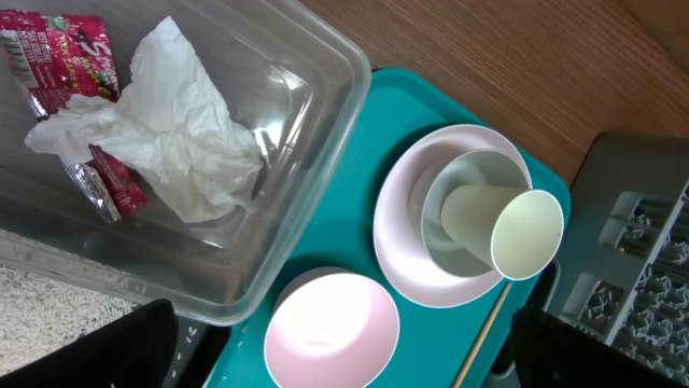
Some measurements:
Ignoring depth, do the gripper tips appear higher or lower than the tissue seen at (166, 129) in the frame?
lower
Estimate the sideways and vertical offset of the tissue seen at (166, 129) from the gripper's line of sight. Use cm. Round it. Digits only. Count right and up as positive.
[-12, 1]
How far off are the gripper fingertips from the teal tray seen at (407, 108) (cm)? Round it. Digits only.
27
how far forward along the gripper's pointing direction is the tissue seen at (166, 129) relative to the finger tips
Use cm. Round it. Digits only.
16
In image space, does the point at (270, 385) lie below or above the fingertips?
below
